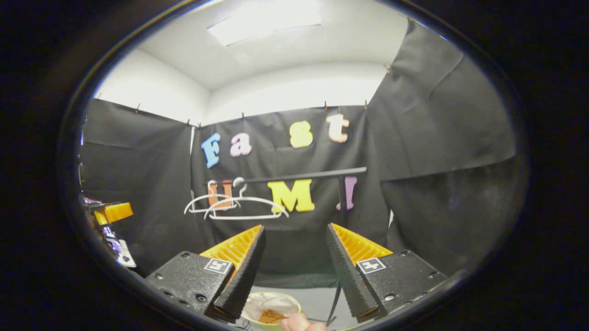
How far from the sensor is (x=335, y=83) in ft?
5.086

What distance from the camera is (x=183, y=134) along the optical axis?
1019 millimetres

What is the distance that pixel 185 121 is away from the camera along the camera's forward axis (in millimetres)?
1053

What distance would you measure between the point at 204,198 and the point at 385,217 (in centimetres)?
154.7

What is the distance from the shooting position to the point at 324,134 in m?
1.178

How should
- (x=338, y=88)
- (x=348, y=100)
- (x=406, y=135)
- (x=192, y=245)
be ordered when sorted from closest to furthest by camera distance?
1. (x=406, y=135)
2. (x=192, y=245)
3. (x=348, y=100)
4. (x=338, y=88)

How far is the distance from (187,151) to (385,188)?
165.3cm

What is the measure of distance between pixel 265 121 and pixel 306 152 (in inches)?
18.76

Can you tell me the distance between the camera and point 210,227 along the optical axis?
986 mm

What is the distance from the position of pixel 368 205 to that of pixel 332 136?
71.2 cm

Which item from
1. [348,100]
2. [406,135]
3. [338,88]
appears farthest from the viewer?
[338,88]

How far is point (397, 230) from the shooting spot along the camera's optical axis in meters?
0.861

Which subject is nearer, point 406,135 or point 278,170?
point 406,135

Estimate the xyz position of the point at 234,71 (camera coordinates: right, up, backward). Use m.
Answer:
(-0.911, 1.657, -1.634)

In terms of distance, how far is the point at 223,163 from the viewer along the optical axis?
1.140 meters

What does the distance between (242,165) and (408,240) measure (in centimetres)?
143.9

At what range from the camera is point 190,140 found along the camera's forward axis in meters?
1.033

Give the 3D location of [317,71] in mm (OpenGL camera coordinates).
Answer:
(305, 1538, -1615)

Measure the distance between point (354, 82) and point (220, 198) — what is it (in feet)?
7.065

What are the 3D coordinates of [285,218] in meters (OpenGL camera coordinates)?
(-0.080, -0.448, -1.104)

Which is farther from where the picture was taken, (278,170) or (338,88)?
(338,88)

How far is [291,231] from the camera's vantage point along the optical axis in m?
1.097

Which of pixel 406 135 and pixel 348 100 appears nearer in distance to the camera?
pixel 406 135
